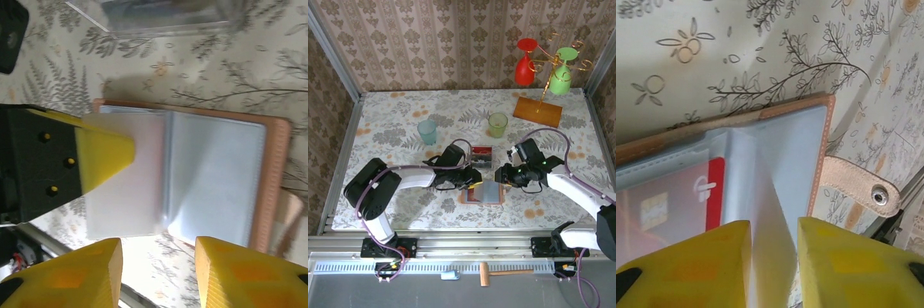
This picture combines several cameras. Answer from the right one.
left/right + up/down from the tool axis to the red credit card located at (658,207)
Pointing the fingers straight at the red credit card located at (658,207) calls for a shift of 0.036 meters left and 0.007 meters up.
